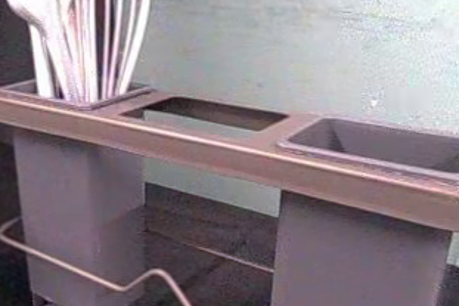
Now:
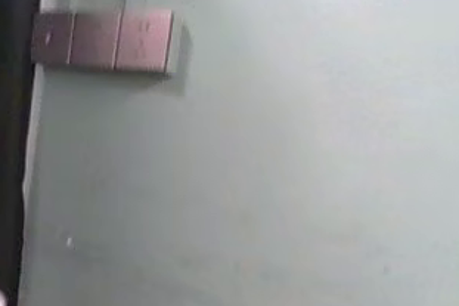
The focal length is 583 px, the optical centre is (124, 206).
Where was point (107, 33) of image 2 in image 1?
out of view
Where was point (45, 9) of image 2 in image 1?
out of view
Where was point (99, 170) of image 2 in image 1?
out of view
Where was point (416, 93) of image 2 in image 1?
out of view
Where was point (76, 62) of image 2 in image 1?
out of view
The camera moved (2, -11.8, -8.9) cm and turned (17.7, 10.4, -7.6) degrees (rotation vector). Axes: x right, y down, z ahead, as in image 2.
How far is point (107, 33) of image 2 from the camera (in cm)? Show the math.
In image 1: out of view, so can't triangulate
Estimated depth: about 90.6 cm
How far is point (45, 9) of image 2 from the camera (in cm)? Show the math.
In image 1: out of view, so can't triangulate
Estimated depth: about 98.3 cm
